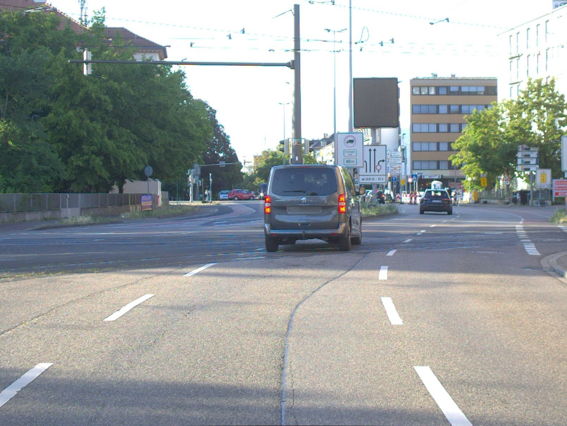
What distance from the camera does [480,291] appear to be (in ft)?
54.2

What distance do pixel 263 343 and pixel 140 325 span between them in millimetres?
1695

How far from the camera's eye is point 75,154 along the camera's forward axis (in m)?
70.9

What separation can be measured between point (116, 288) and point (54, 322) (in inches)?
155

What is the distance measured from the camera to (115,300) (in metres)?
14.8

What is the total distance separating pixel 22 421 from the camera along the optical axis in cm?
763

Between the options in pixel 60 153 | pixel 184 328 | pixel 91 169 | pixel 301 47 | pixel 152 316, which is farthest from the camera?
pixel 91 169

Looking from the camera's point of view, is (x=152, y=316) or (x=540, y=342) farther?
(x=152, y=316)

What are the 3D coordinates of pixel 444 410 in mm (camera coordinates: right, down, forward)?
(1058, 1289, 7989)

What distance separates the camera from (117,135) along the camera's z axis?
68746mm

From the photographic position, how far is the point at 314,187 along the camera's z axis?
1002 inches

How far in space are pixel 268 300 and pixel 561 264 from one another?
29.4ft

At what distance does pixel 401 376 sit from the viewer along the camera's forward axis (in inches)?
365

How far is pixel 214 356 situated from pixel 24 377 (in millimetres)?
1848

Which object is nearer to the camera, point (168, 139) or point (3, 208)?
point (3, 208)

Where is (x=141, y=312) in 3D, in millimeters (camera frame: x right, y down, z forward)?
(-1589, 1099, 13547)

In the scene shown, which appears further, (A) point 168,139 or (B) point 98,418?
(A) point 168,139

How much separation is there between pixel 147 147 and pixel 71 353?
6139 cm

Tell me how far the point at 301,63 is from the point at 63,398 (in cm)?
3649

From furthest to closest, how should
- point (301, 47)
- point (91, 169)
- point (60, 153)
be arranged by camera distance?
point (91, 169), point (60, 153), point (301, 47)

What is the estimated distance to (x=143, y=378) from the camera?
9.12 m

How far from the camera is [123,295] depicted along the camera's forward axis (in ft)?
50.6

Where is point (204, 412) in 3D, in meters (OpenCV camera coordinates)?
(-0.52, 1.30, 8.02)
